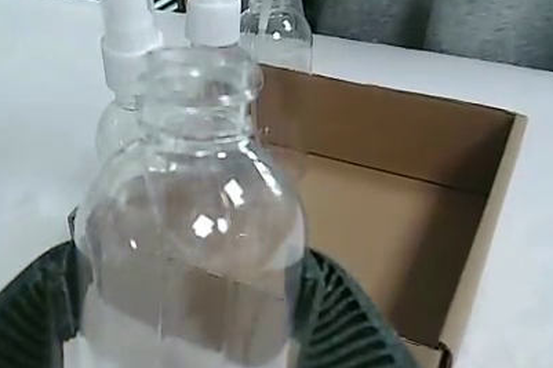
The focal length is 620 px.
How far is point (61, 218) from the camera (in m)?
0.346
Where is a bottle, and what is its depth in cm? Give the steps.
Pixel: (189, 228)
Opposite edges: (82, 273), (299, 273)
Apparent size = 299 - 82 = 217 px
Actual size ≈ 4.4 cm
Depth = focal length · actual size / apparent size = 620 · 4.4 / 217 = 12.6 cm
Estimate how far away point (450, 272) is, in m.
0.305
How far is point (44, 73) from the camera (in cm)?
48.9
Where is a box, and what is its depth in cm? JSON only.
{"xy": [403, 182], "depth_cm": 35.8}
